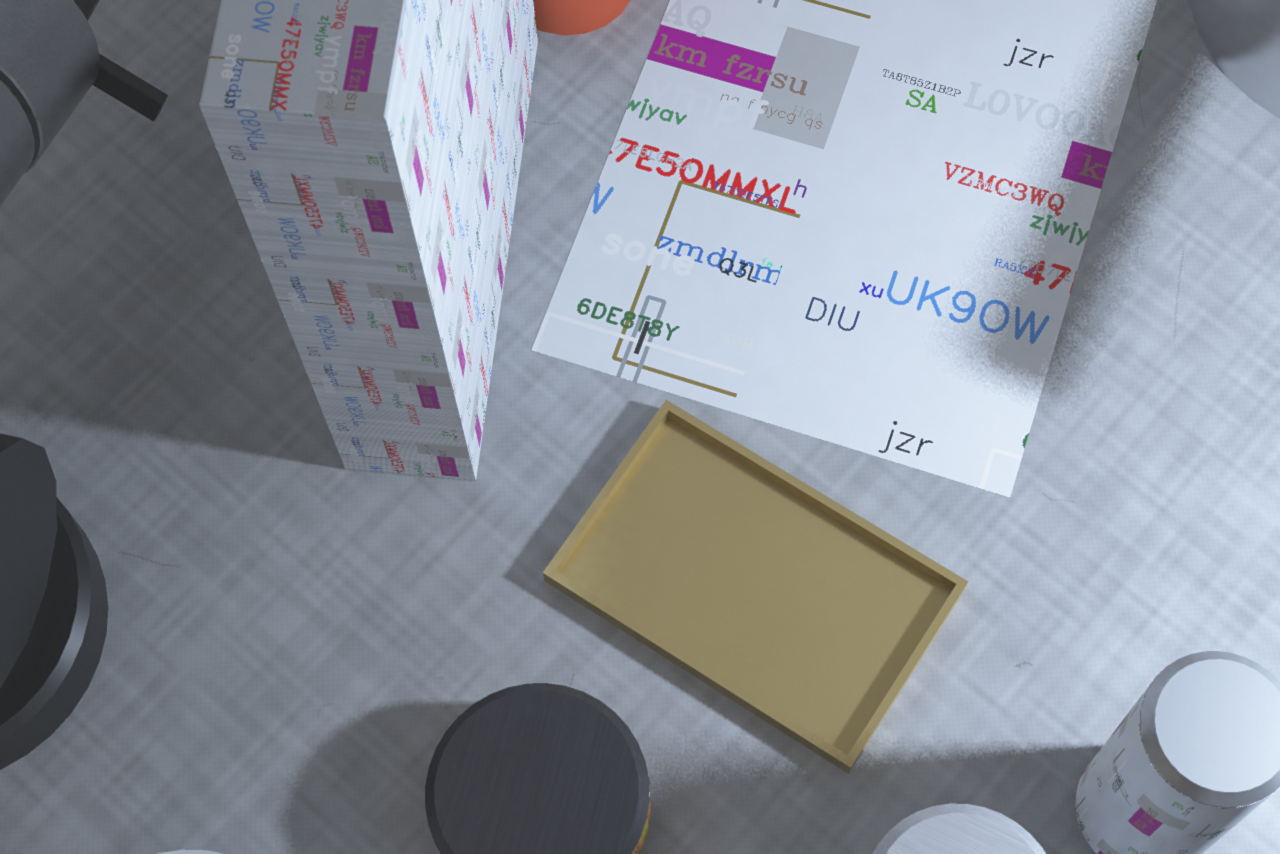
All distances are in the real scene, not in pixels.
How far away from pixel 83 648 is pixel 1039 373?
1.333 ft

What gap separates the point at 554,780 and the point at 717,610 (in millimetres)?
104

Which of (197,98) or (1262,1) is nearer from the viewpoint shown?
(1262,1)

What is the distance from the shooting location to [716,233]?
0.926 meters

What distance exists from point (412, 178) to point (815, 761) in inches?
11.99

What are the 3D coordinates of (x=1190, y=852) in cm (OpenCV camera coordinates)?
(19.9, 15.4, 77.1)

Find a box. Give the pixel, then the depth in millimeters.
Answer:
[381, 202], 662 millimeters

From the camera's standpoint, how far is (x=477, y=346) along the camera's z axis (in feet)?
2.795

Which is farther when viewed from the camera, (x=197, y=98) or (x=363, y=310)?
(x=197, y=98)

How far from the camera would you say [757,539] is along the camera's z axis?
0.870 meters

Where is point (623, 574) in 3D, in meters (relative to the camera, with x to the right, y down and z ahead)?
(-0.007, 0.060, 0.865)

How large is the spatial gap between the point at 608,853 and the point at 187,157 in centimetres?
37.0

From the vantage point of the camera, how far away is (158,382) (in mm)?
904

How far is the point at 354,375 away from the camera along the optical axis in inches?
31.20

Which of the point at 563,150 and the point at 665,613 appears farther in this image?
the point at 563,150

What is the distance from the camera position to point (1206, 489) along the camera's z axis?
2.881 feet

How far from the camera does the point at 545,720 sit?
810mm

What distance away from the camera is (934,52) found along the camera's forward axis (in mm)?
959
